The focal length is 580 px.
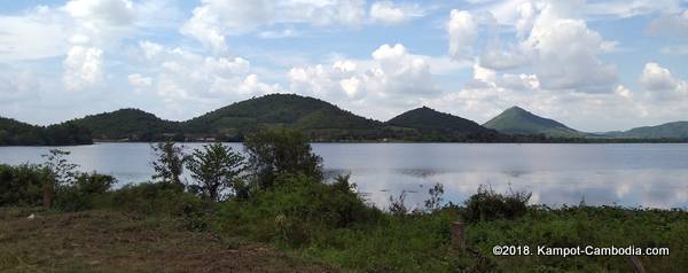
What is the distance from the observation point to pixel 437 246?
12562mm

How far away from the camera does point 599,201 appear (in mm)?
34406

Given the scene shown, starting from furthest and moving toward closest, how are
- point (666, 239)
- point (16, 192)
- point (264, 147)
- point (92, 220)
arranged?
point (264, 147), point (16, 192), point (92, 220), point (666, 239)

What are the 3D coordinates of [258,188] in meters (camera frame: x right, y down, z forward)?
(-2.90, 1.77, 19.66)

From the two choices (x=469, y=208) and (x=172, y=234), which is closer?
(x=172, y=234)

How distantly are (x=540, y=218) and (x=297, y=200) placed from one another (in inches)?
257

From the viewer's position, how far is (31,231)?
1371 cm

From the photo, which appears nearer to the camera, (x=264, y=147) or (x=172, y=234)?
(x=172, y=234)

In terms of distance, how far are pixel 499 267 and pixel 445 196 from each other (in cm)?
2658

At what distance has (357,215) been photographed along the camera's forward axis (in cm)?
1570

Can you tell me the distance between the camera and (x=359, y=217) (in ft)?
51.5

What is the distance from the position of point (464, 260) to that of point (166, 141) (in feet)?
56.7

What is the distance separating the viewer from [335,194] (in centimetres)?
1595

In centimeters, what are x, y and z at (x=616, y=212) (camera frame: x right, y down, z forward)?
(783, 219, 1667)

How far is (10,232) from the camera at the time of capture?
43.9 feet

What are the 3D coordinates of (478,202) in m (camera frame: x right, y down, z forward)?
(3.68, 1.80, 15.84)

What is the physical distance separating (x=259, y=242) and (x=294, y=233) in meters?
0.82

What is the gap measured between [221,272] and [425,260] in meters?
3.84

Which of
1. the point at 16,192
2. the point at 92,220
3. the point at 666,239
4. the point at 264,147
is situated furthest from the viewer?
the point at 264,147

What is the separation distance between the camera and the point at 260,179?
81.4 ft

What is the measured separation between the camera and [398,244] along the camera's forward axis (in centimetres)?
1232

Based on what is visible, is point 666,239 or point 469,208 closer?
point 666,239

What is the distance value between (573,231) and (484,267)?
3249mm
